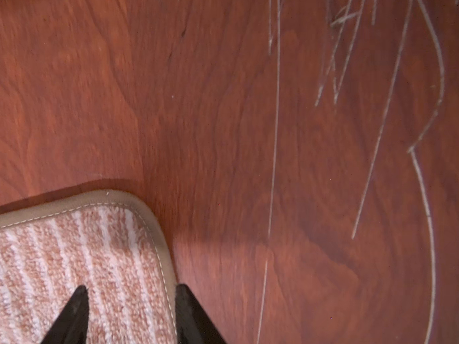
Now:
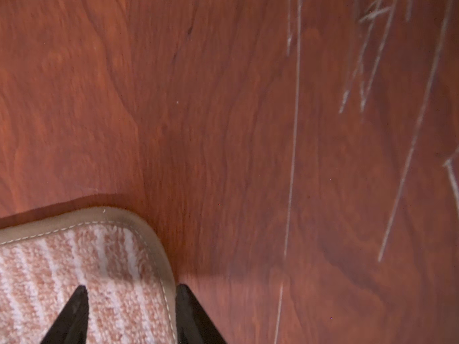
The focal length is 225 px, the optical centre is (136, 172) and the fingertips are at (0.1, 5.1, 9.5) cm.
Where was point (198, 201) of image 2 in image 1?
[191, 185]
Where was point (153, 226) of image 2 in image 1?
[151, 207]
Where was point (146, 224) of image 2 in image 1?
[145, 205]
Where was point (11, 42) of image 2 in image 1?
[25, 43]
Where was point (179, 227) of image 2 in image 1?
[174, 208]
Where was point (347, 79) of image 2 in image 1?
[321, 76]
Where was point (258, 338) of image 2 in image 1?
[246, 309]
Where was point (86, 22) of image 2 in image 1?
[92, 26]
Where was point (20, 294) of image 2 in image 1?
[32, 269]
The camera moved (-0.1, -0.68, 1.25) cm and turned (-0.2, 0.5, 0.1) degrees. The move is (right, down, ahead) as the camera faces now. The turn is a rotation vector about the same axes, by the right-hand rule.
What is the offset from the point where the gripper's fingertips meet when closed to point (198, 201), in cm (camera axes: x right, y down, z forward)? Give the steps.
Same point in image 1: (191, 185)
Lens distortion: small
Corrected for the turn = (191, 185) rotated by (0.2, -0.5, -0.1) degrees = (189, 184)
Parallax in y = 184 − 201 = -17 px
Pixels from centre = 184 − 172 = 12 px
Depth = (focal length × move down − pixels from centre × move ahead) ÷ parallax = (225 × (-0.68) − 12 × 1.25) ÷ (-17) = (-153 − 15) ÷ (-17) = -168 ÷ (-17) = 9.9 cm
Right of the camera = (x − centre x) × depth ÷ focal length = (198 − 136) × 9.9 ÷ 225 = 2.7 cm
Down from the camera = (y − centre y) × depth ÷ focal length = (201 − 172) × 9.9 ÷ 225 = 1.3 cm
From the fingertips = (right, down, depth) − fingertips = (2.7, 1.3, 9.9) − (0.1, 5.1, 9.5) = (2.6, -3.8, 0.4) cm
Between the fingers? no
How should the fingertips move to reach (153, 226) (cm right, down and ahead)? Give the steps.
Same point in image 1: (151, 207)
Lens distortion: small
Corrected for the turn = (151, 207) rotated by (0.2, -0.5, -0.1) degrees = (149, 206)
Parallax in y = 206 − 226 = -20 px
Pixels from centre = 206 − 172 = 34 px
Depth = (focal length × move down − pixels from centre × move ahead) ÷ parallax = (225 × (-0.68) − 34 × 1.25) ÷ (-20) = (-153 − 42.5) ÷ (-20) = -195.5 ÷ (-20) = 9.8 cm
Right of the camera ≈ 0.8 cm
Down from the camera ≈ 2.2 cm
From the fingertips = (right, down, depth) − fingertips = (0.8, 2.2, 9.8) − (0.1, 5.1, 9.5) = (0.7, -2.9, 0.3) cm
Between the fingers? no
